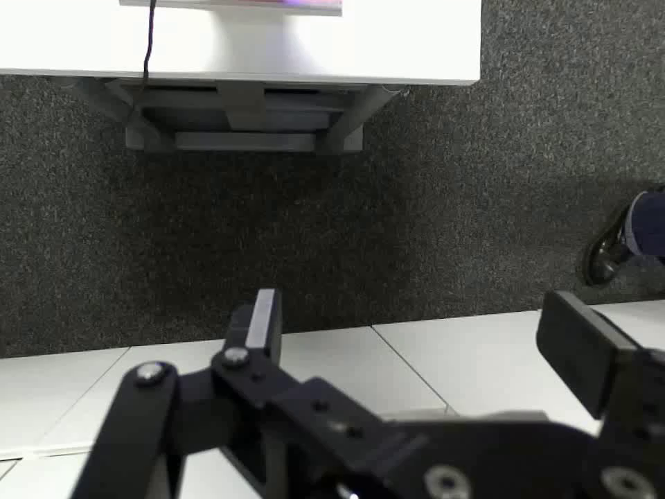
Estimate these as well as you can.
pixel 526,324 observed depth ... 1.29m.
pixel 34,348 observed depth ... 1.17m.
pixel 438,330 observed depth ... 1.27m.
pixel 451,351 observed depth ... 1.12m.
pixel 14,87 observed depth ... 1.11m.
